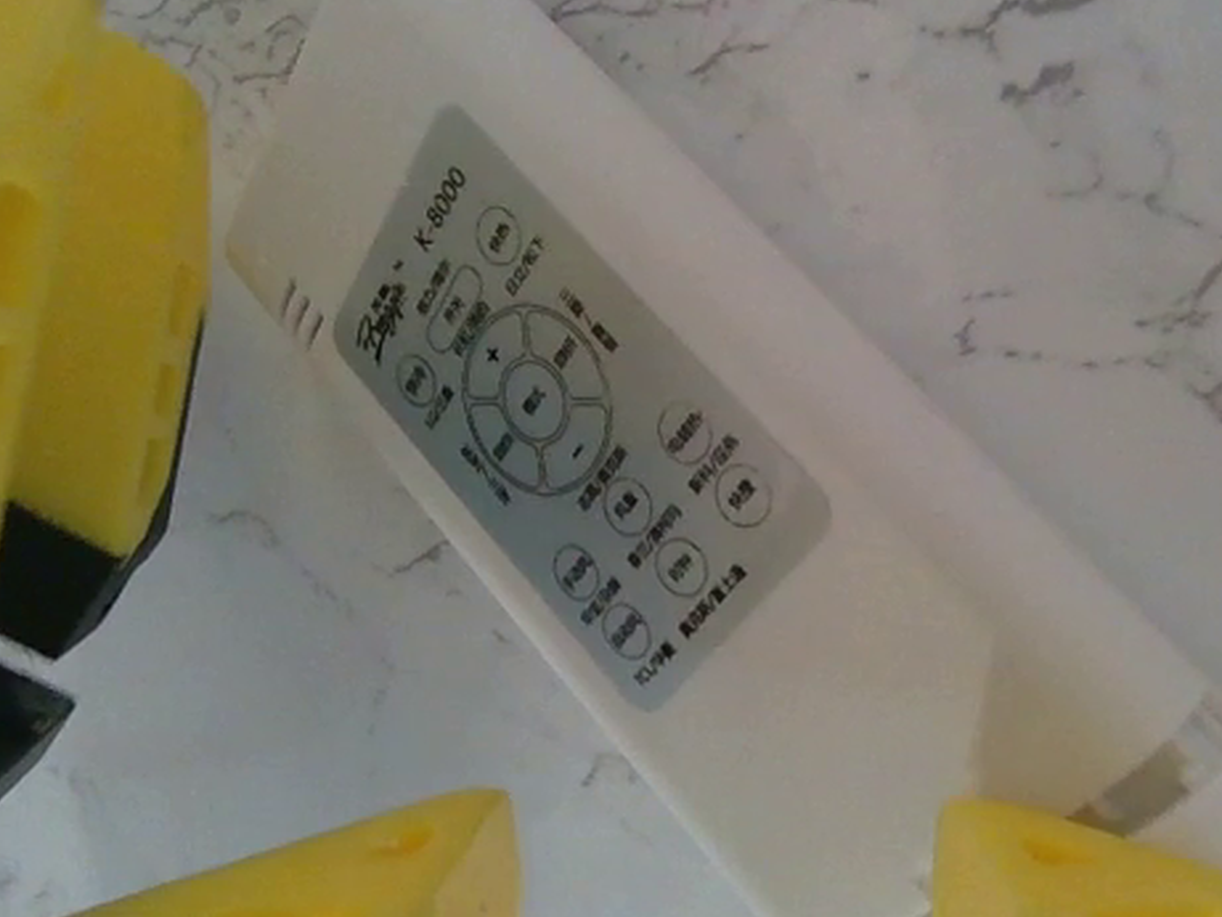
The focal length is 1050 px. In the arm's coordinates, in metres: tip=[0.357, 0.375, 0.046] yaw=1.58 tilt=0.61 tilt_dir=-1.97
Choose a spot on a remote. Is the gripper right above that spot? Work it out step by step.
Remote: at (666, 515)
Going straight down, the gripper lands at: (798, 783)
Gap right in the picture ≈ -0.015 m
Gap up in the picture ≈ 0.025 m
Picture right, in the arm's axes = (cos(yaw), sin(yaw)) = (cos(1.58), sin(1.58)) = (-0.009, 1.000)
Picture up, in the arm's axes = (-sin(yaw), cos(yaw)) = (-1.000, -0.009)
Move = gap right × picture right + gap up × picture up = -0.015 × (-0.009, 1.000) + 0.025 × (-1.000, -0.009) = (-0.025, -0.015) m
New position = tip + move = (0.357, 0.375) + (-0.025, -0.015) = (0.332, 0.360) m
Distance to move = √((-0.025)² + (-0.015)²) = 0.029 m
Lined up (within 0.02 m)? 0.029 ≥ 0.02, so no
